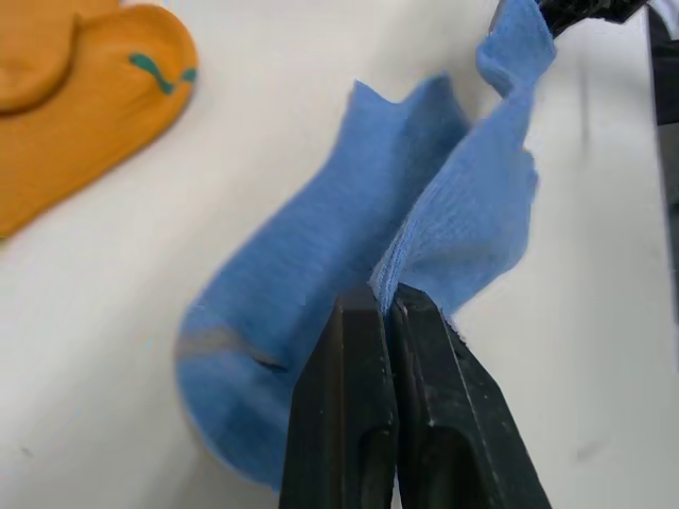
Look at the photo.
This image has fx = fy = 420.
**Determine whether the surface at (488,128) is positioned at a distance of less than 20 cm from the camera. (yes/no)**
yes

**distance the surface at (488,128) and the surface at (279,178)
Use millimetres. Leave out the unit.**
89

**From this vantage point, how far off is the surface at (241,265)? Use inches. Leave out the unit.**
5.9

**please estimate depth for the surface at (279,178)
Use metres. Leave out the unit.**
0.183

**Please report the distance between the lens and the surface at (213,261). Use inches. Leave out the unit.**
5.9

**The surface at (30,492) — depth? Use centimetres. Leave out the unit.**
10.3

